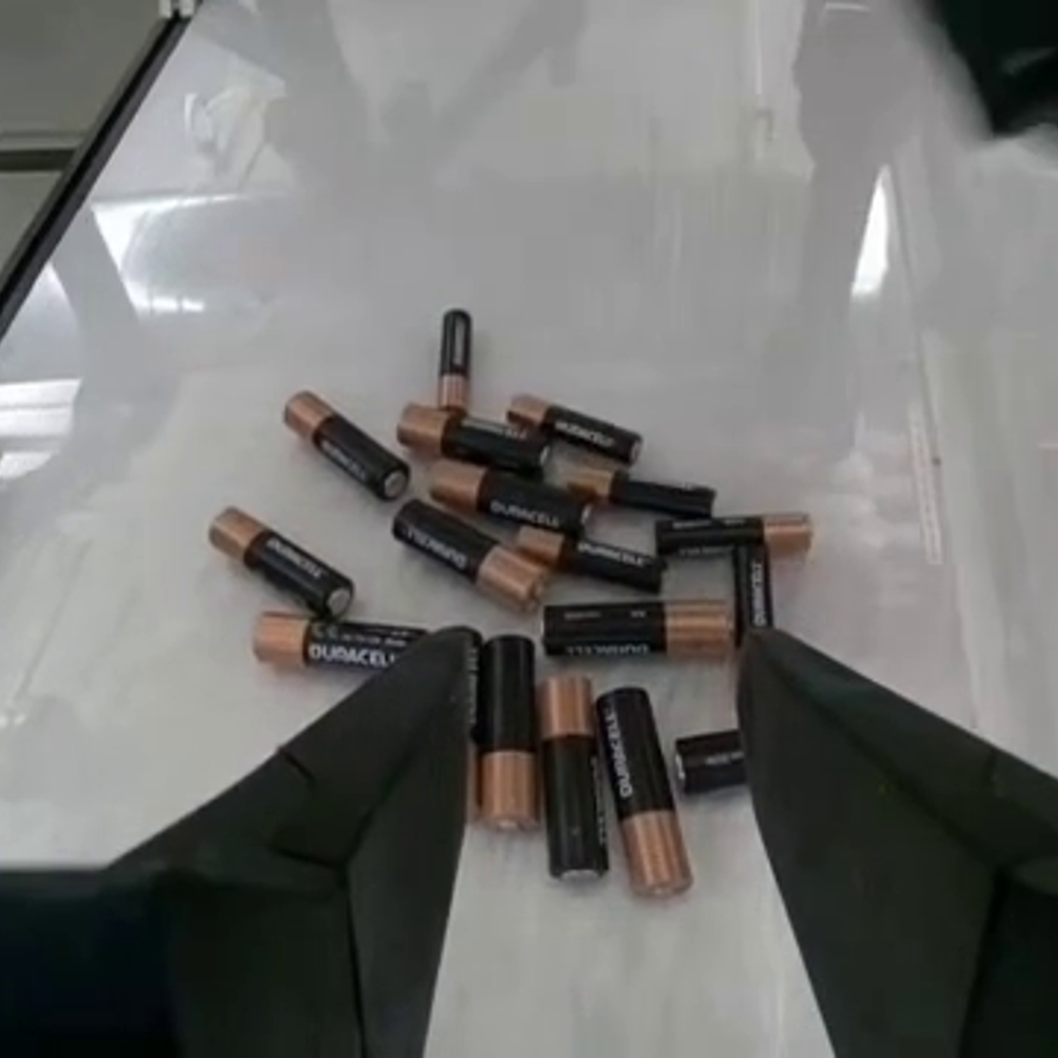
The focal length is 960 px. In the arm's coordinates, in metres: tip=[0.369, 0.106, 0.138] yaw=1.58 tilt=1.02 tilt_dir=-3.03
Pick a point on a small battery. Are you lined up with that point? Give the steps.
Small battery: pixel (348, 445)
Going straight down, the gripper lands at: (654, 957)
Error right in the picture ≈ -0.081 m
Error up in the picture ≈ 0.146 m
Picture right, in the arm's axes = (cos(yaw), sin(yaw)) = (cos(1.58), sin(1.58)) = (-0.009, 1.000)
Picture up, in the arm's axes = (-sin(yaw), cos(yaw)) = (-1.000, -0.009)
Move = error right · picture right + error up · picture up = -0.081 · (-0.009, 1.000) + 0.146 · (-1.000, -0.009) = (-0.145, -0.082) m
Target = tip + move = (0.369, 0.106) + (-0.145, -0.082) = (0.224, 0.024) m
Distance to move = √((-0.145)² + (-0.082)²) = 0.167 m
Lined up (within 0.02 m)? 0.167 ≥ 0.02, so no
